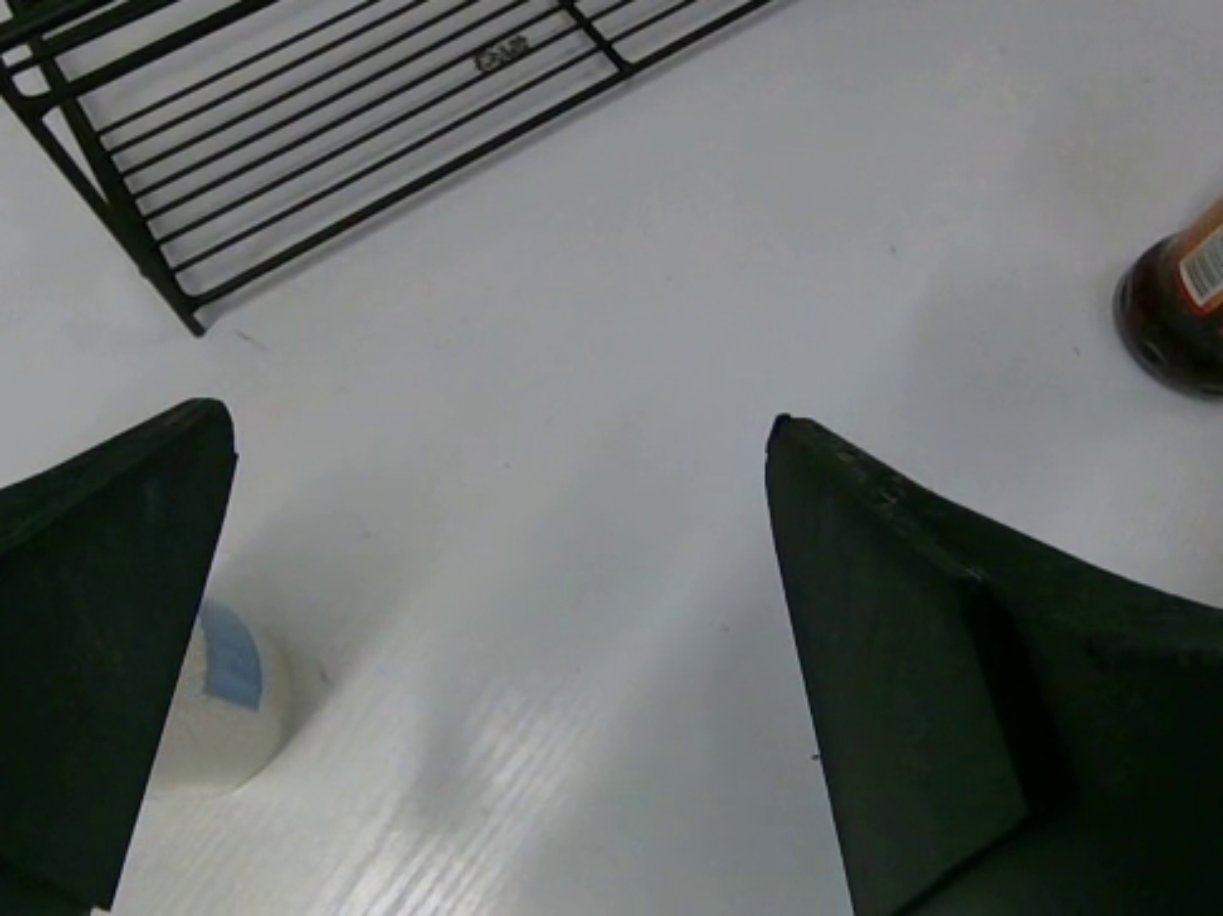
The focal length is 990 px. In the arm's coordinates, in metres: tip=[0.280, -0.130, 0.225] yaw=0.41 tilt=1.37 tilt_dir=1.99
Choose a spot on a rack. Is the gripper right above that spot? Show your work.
Rack: pixel (340, 8)
Spot straight below the gripper: (547, 664)
Offset right in the picture ≈ -0.100 m
Offset up in the picture ≈ 0.295 m
Picture right, in the arm's axes = (cos(yaw), sin(yaw)) = (cos(0.41), sin(0.41)) = (0.917, 0.399)
Picture up, in the arm's axes = (-sin(yaw), cos(yaw)) = (-0.399, 0.917)
Move = offset right × picture right + offset up × picture up = -0.100 × (0.917, 0.399) + 0.295 × (-0.399, 0.917) = (-0.209, 0.231) m
New position = tip + move = (0.280, -0.130) + (-0.209, 0.231) = (0.071, 0.101) m
Length of the move = √((-0.209)² + 0.231²) = 0.312 m
Lined up (within 0.02 m)? 0.312 ≥ 0.02, so no
